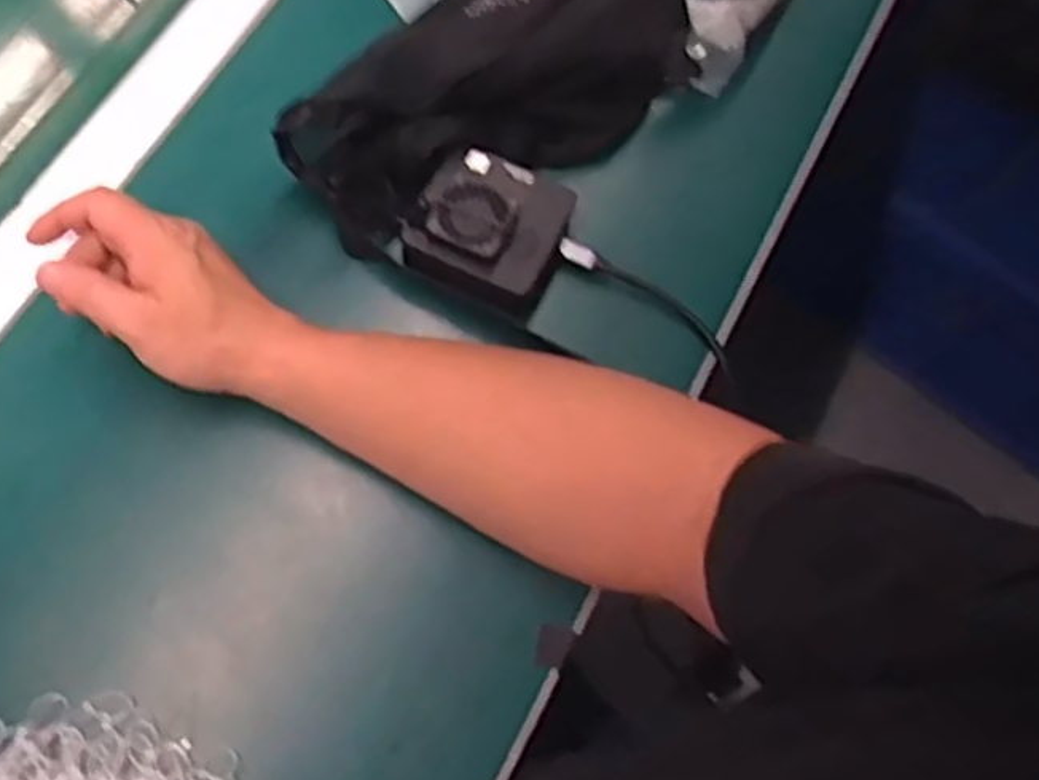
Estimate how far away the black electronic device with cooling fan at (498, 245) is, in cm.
54.2
